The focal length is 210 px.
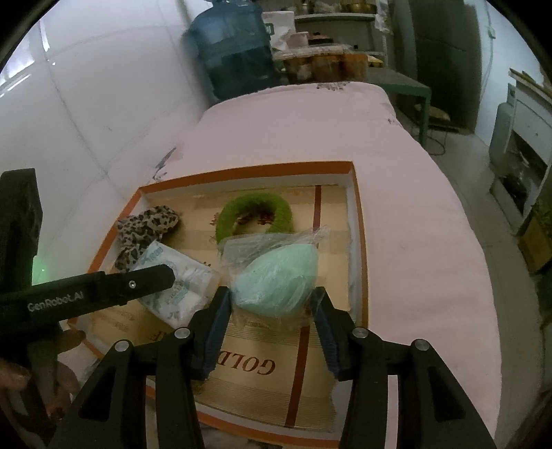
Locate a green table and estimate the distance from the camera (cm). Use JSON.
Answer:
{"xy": [407, 86], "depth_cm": 46.2}

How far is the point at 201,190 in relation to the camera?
0.255 m

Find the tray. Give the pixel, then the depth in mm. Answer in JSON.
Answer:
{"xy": [359, 221], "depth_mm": 154}

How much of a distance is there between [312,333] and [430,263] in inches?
4.52

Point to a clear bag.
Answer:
[276, 280]

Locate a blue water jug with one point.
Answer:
[235,55]

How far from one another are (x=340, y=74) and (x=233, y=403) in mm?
820

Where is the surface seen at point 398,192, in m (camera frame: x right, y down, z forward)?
(0.136, -0.047, 0.197)

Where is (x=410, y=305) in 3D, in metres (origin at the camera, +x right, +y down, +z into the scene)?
(0.103, 0.052, 0.128)

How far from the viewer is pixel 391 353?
6.5cm

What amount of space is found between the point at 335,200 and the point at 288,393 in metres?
0.174

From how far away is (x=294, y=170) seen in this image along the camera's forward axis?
8.34 inches

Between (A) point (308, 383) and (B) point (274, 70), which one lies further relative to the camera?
(B) point (274, 70)

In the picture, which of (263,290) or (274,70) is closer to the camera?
(263,290)

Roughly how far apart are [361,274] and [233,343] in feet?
0.340

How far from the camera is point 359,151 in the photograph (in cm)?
25.6

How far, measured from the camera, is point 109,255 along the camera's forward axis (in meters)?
0.222

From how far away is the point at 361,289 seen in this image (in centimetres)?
12.8

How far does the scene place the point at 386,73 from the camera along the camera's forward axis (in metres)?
0.587

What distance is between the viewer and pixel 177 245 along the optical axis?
8.49 inches

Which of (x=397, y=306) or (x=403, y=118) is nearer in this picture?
(x=397, y=306)
